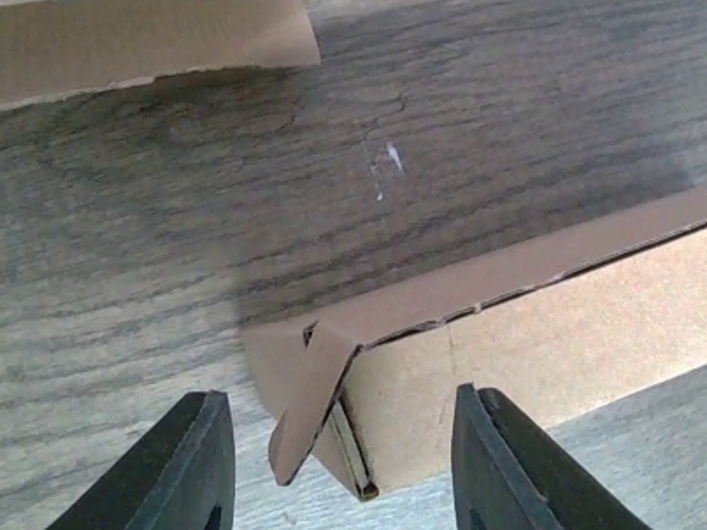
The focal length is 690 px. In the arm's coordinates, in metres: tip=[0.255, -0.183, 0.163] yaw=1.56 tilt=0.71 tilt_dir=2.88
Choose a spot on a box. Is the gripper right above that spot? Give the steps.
Box: pixel (572, 318)
Going straight down, the gripper lands at: (319, 417)
Error right in the picture ≈ 0.045 m
Error up in the picture ≈ 0.016 m
Picture right, in the arm's axes = (cos(yaw), sin(yaw)) = (cos(1.56), sin(1.56)) = (0.011, 1.000)
Picture up, in the arm's axes = (-sin(yaw), cos(yaw)) = (-1.000, 0.011)
Move = error right · picture right + error up · picture up = 0.045 · (0.011, 1.000) + 0.016 · (-1.000, 0.011) = (-0.016, 0.045) m
Goal = tip + move = (0.255, -0.183) + (-0.016, 0.045) = (0.239, -0.138) m
Length of the move = √((-0.016)² + 0.045²) = 0.048 m
Lined up (within 0.02 m)? 0.048 ≥ 0.02, so no
